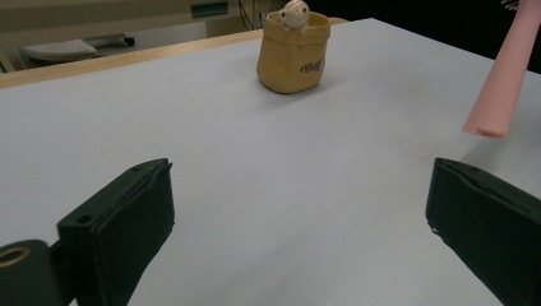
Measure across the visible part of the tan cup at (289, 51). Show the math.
Physical span ≈ 7.5 cm
Edge pixels: (261, 46), (324, 57)
Span in the image = √((324 − 261)² + (57 − 46)²) = 64 px
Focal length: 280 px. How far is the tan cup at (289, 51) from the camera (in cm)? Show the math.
Depth = focal length × physical span ÷ span in the image = 280 × 7.5 ÷ 64 = 32.8 cm
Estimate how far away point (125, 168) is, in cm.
22.7
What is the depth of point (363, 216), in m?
0.208
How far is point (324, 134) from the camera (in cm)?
28.3
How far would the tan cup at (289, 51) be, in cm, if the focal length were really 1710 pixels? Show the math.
Depth = focal length × physical span ÷ span in the image = 1710 × 7.5 ÷ 64 = 200.4 cm
